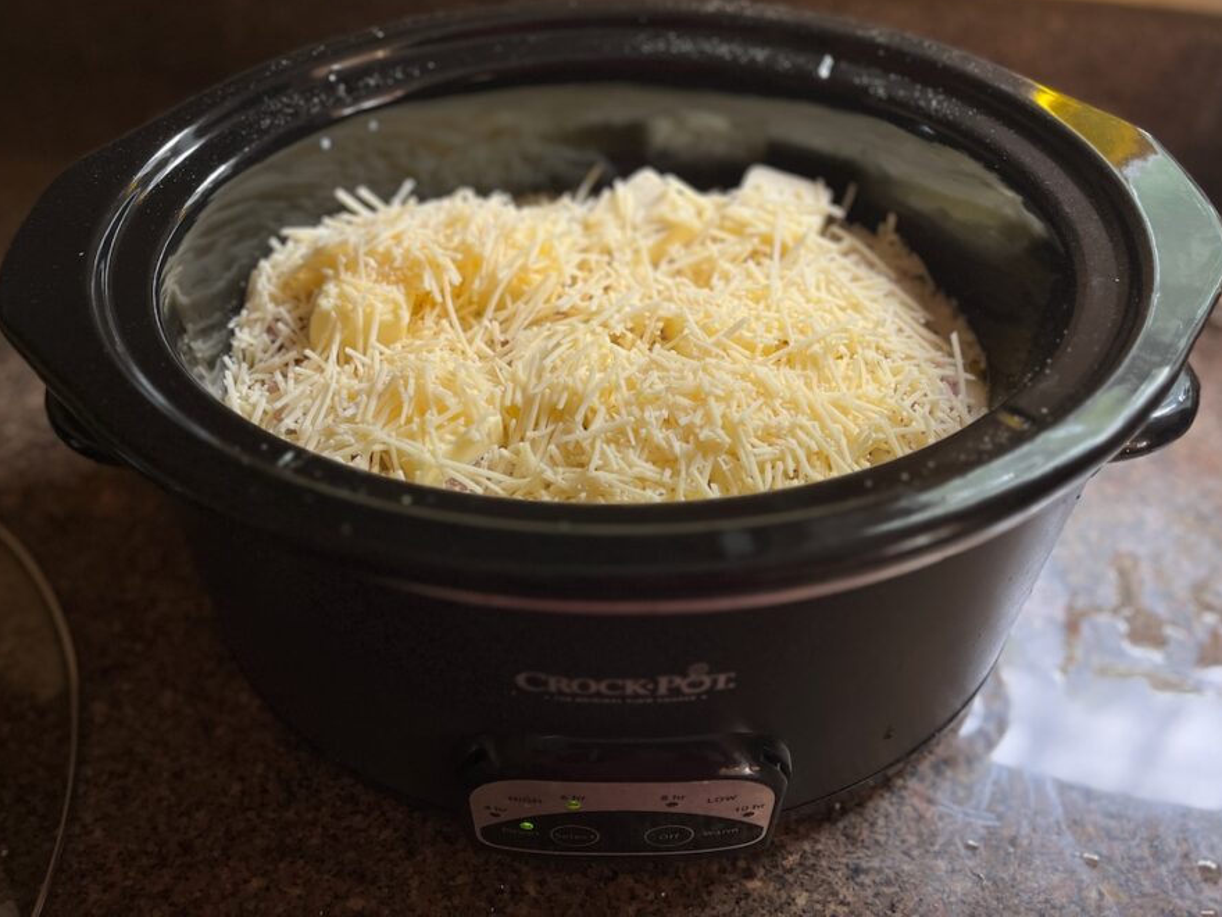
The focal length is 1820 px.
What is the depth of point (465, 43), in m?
0.75
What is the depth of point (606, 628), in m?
0.53
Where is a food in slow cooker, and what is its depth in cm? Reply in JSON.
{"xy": [606, 343], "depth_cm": 65.5}
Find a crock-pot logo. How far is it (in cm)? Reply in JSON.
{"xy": [628, 687], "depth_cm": 55.4}
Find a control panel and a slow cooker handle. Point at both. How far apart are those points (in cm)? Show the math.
Control panel: at (628, 799), depth ≈ 58.7 cm
Slow cooker handle: at (1167, 418), depth ≈ 58.4 cm
Offset in the image plane ≈ 21.2 cm
Depth offset = 58.7 - 58.4 = 0.3 cm
Distance = √(offset in the image plane² + depth offset²) = √(21.2² + 0.3²) = 21.2 cm
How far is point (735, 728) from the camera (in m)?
0.58
